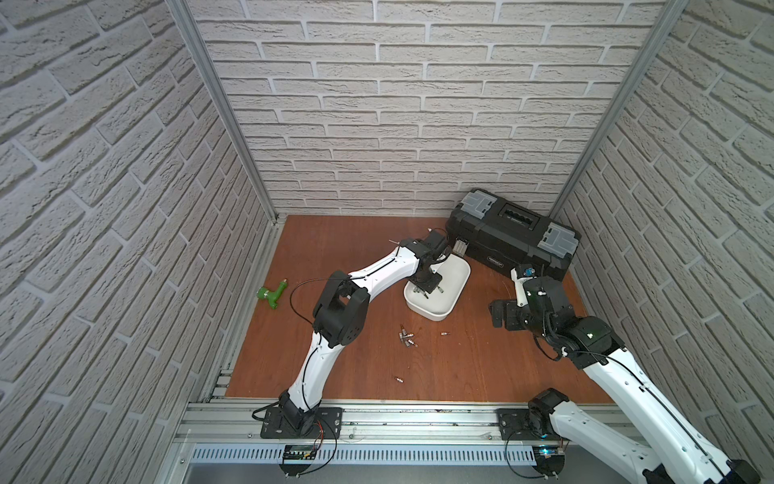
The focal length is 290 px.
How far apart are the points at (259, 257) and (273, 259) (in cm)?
10.1
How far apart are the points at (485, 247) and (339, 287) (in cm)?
59.2
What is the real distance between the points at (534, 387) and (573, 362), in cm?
37.4
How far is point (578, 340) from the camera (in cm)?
48.2
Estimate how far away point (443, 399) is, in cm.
79.6
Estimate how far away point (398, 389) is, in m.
0.81
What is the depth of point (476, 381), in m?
0.83
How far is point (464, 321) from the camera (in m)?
0.94
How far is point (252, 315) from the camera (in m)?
0.95
